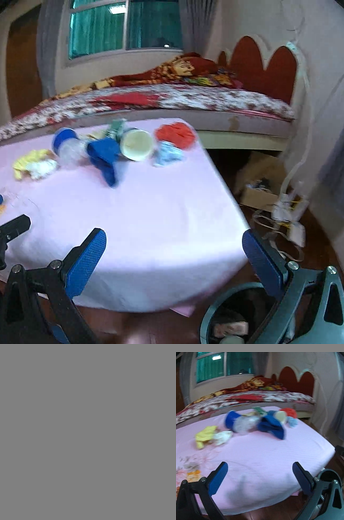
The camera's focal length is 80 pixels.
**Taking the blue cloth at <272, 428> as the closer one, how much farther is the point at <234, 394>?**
around 57.6 cm

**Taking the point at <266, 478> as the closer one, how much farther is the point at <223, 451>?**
around 7.0 cm

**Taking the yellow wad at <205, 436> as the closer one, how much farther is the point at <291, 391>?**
around 97.0 cm

